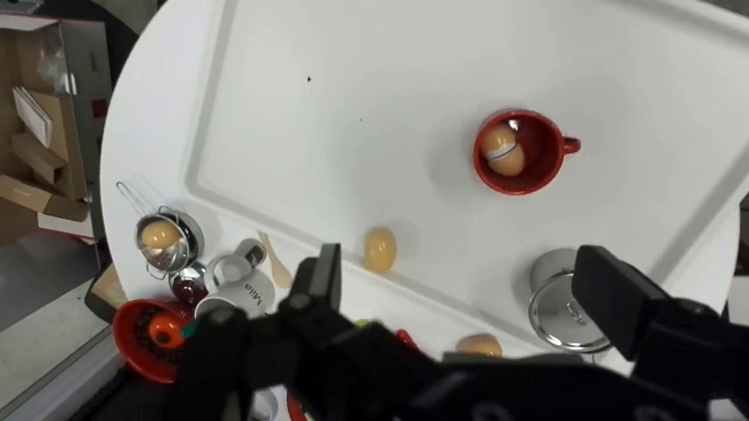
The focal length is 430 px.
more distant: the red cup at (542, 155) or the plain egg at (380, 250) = plain egg
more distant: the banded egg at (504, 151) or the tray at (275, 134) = tray
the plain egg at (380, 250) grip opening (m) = 0.046
